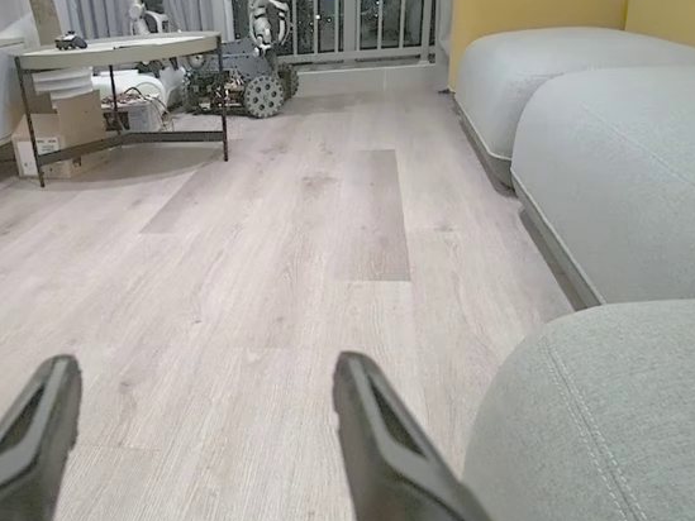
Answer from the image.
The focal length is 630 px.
Operator: Compare the depth of the spot at pixel (560, 36) and the spot at pixel (501, 181). Which is farther? Answer in JSON.
Robot: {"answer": "spot at pixel (560, 36)"}
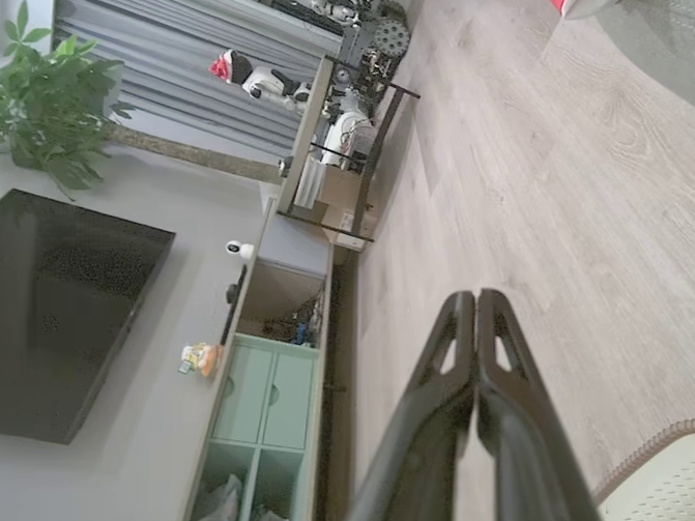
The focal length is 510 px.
Operator: Compare the depth of the spot at pixel (458, 5) and the spot at pixel (287, 489). Which is farther? Answer in JSON.
Robot: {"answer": "spot at pixel (458, 5)"}
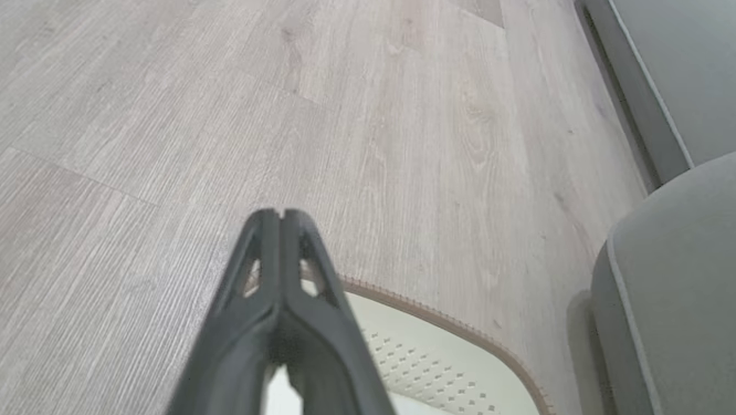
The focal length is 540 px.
Operator: Compare the depth of the spot at pixel (598, 16) and the spot at pixel (63, 207). Which is farther? Answer in JSON.
Robot: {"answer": "spot at pixel (598, 16)"}
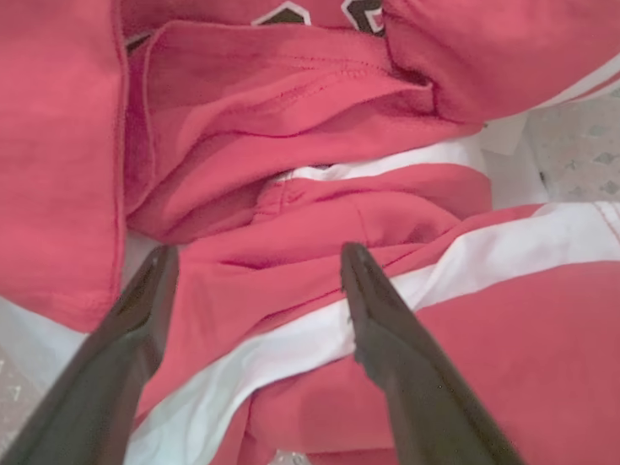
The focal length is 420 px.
Operator: Compare the depth of the spot at pixel (264, 61) and the spot at pixel (500, 189). Which is farther? Answer in JSON.
Robot: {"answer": "spot at pixel (500, 189)"}
